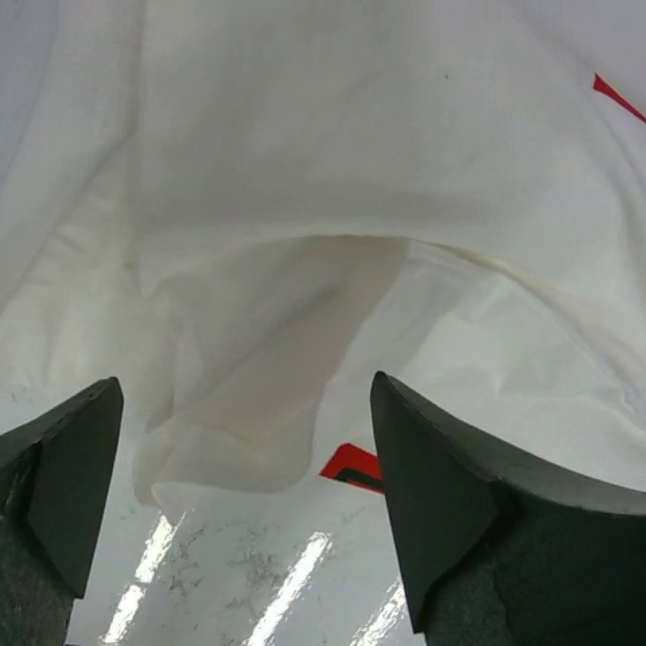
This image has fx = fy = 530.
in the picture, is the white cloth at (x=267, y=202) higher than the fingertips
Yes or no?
yes
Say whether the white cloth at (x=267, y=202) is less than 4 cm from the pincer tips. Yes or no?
no
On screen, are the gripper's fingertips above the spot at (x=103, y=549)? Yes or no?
yes
